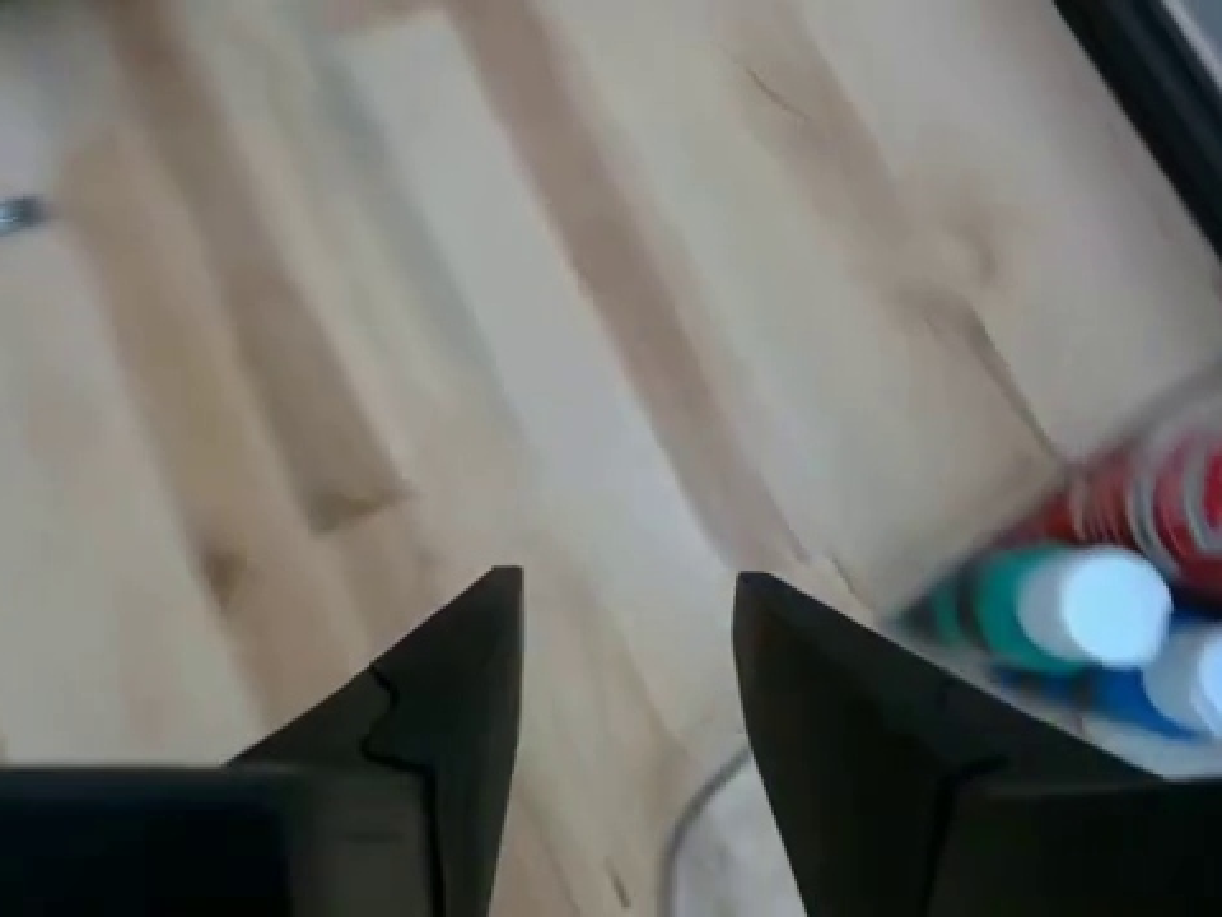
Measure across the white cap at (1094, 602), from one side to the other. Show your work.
Real size ~ 3.1 cm
Opposite edges: (1083, 660), (1106, 547)
Size in pixels = sqrt((1106 - 1083)**2 + (660 - 547)**2) = 115 px
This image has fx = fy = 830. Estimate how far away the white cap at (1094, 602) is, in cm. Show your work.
Depth = focal length * real size / size in pixels = 830 * 3.1 / 115 = 22.4 cm
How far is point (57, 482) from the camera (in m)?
0.311
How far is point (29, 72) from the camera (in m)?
0.340
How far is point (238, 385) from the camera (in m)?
0.316
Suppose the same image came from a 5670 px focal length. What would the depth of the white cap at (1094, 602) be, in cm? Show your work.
Depth = focal length * real size / size in pixels = 5670 * 3.1 / 115 = 152.8 cm
